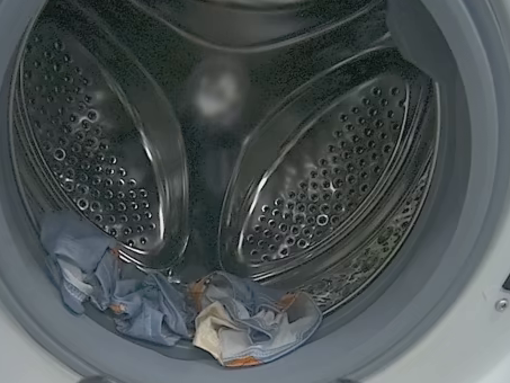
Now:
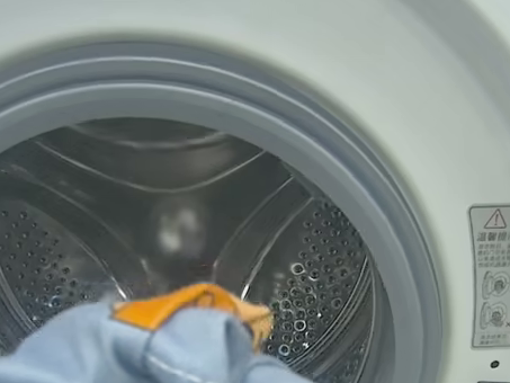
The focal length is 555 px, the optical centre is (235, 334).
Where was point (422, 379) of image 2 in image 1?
[473, 247]
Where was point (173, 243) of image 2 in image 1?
[209, 108]
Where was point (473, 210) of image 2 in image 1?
out of view
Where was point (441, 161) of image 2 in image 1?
out of view
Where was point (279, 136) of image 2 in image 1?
out of view
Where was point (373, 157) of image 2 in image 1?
[496, 18]
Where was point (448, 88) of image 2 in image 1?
out of view
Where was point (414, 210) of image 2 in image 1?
out of view
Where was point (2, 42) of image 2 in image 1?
out of view
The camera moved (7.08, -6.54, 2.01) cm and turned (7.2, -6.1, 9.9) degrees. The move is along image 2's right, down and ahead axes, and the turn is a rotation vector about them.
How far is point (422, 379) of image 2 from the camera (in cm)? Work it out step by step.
Same point in image 1: (473, 247)
Lens distortion: small
Corrected for the turn = (473, 247) rotated by (-7.2, 6.1, -9.9) degrees = (528, 268)
Disparity in y = 268 - 379 = -111 px
Pixels from centre = 268 - 334 = -66 px
Depth = (focal length * move down - pixels from centre * move ahead) / disparity = (555 * (-6.54) - (-66) * 2.01) / (-111) = (-3629.7 - (-132.66)) / (-111) = -3497.04 / (-111) = 31.5 cm
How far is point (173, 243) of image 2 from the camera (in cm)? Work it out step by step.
Same point in image 1: (209, 108)
Lens distortion: small
Corrected for the turn = (209, 108) rotated by (-7.2, 6.1, -9.9) degrees = (237, 188)
Disparity in x = 237 - 173 = 64 px
Pixels from centre = 237 - 235 = 2 px
Depth = (focal length * move right - pixels from centre * move ahead) / disparity = (555 * 7.08 - 2 * 2.01) / 64 = (3929.4 - 4.02) / 64 = 3925.38 / 64 = 61.3 cm
